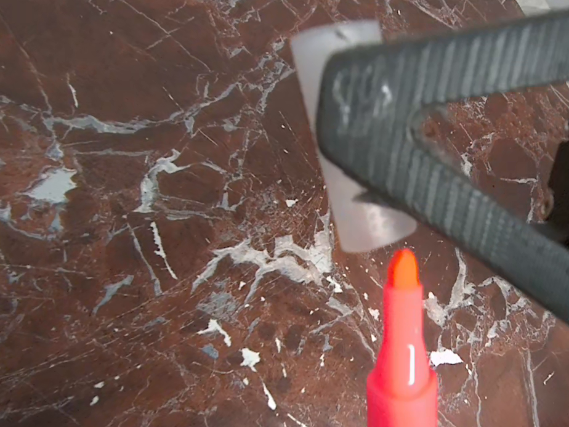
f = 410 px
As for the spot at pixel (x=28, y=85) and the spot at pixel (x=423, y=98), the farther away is the spot at pixel (x=28, y=85).
